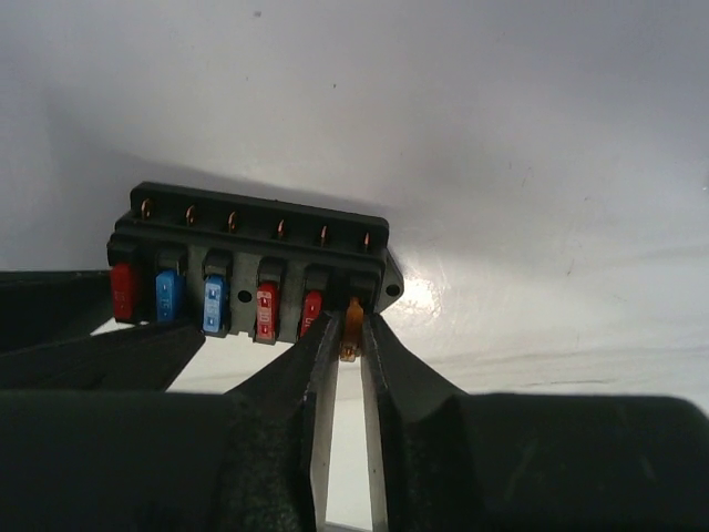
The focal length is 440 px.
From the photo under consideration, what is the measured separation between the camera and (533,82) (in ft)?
0.465

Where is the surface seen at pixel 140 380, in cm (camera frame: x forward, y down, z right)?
(12.9, 3.3, -6.5)

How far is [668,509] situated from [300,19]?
0.481 feet

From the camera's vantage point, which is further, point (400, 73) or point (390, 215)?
point (390, 215)

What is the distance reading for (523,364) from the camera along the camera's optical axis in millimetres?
197

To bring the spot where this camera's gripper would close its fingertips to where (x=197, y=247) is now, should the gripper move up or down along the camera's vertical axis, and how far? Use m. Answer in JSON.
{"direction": "up", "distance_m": 0.025}

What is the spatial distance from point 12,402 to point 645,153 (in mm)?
182

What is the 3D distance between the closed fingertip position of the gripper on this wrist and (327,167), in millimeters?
55

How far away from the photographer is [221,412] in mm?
37

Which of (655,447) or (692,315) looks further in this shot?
(692,315)

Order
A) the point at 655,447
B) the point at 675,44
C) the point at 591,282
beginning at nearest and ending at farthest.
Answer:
the point at 655,447, the point at 675,44, the point at 591,282

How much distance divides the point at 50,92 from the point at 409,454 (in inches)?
6.59

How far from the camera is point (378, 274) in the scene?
0.145 metres

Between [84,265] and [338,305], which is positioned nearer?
[338,305]

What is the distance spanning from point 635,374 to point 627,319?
33 mm

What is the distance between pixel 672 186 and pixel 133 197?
19.4cm

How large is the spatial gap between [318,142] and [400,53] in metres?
0.039

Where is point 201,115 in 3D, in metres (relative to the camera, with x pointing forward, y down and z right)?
(0.149, -0.053, -0.054)

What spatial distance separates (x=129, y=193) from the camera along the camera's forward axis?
0.163 metres

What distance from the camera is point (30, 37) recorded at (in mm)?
138

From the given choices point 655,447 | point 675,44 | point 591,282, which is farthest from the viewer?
point 591,282

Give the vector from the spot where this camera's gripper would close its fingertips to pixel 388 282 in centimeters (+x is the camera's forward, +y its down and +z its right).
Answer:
(1.6, -1.3, 1.7)

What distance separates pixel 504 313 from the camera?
185mm

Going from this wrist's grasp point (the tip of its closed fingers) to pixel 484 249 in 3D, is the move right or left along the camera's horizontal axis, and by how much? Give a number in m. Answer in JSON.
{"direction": "right", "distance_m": 0.055}

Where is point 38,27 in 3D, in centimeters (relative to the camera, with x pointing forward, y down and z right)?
(13.7, -7.7, -10.1)

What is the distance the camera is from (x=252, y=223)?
0.504 ft

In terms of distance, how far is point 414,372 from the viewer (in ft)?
0.297
